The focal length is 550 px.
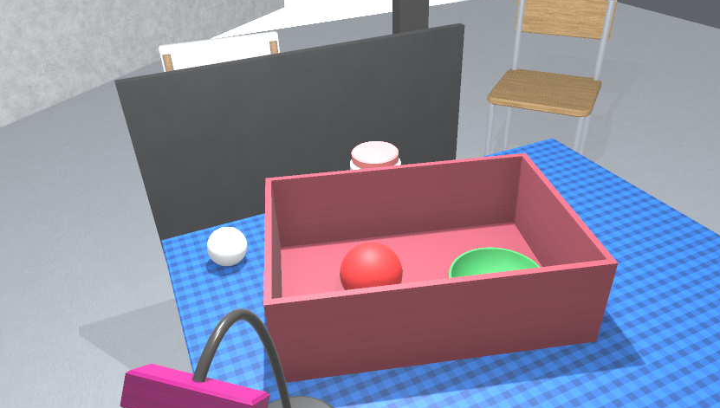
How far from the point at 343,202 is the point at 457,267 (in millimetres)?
189

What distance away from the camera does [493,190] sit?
0.833m

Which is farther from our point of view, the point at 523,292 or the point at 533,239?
the point at 533,239

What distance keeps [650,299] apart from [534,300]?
0.708 ft

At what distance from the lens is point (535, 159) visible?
1043 mm

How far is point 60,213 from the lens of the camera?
262.3 cm

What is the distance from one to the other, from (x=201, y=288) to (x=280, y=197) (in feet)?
0.546

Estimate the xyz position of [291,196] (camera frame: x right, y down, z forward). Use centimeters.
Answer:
(-9.8, -1.1, 79.1)

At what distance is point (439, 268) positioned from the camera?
0.783m

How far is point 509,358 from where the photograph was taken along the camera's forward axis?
0.646m

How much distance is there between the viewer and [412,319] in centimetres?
60.1

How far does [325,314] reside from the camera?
22.82 inches

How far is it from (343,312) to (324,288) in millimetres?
177

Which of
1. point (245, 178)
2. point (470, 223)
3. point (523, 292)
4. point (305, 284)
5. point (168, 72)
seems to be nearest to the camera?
point (523, 292)

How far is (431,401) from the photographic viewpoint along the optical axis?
60.0 cm

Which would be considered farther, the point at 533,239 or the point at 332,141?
the point at 332,141

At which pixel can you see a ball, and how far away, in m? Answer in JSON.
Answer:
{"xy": [227, 246], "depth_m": 0.773}

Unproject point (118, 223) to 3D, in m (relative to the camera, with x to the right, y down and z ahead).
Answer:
(-1.107, 0.087, 2.538)
